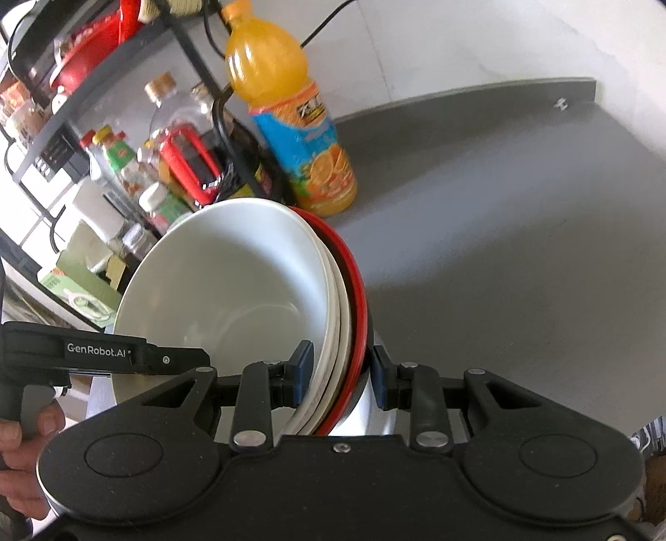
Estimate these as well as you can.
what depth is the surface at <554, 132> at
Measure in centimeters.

Approx. 36.8 centimeters.

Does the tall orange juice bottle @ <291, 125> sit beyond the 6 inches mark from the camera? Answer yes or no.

Yes.

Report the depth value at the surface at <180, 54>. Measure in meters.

Approx. 0.337 meters.

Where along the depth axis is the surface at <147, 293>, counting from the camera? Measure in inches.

Approx. 6.7 inches.

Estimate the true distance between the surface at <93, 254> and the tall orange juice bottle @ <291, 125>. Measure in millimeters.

Approx. 428 millimeters.

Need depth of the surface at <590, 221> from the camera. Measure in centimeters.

Approx. 27.2 centimeters.

